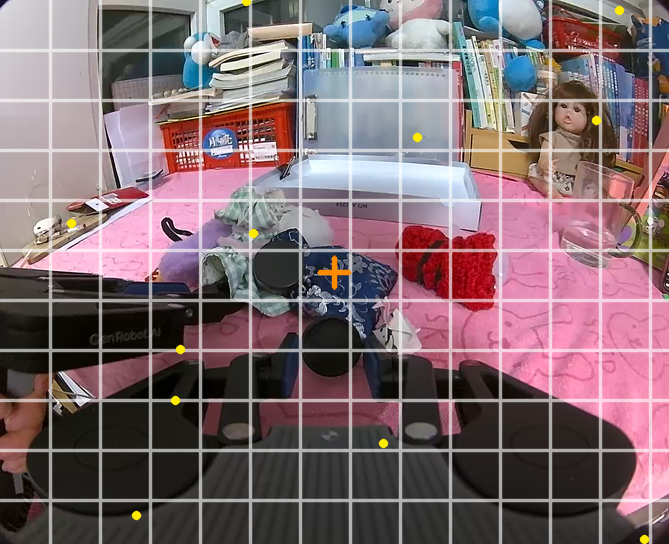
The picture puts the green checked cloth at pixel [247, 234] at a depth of 212 millimetres.
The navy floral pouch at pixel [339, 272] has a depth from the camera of 207 millimetres.
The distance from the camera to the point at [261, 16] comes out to 745 millimetres.
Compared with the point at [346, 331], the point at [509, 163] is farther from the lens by 382 millimetres.
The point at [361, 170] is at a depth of 551 millimetres.
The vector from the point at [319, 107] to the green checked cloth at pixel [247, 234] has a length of 489 millimetres.
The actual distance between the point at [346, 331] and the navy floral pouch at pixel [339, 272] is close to 57 millimetres.
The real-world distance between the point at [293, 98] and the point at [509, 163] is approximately 480 millimetres.
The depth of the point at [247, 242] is 212 millimetres.
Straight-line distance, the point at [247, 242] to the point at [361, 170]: 391 millimetres.
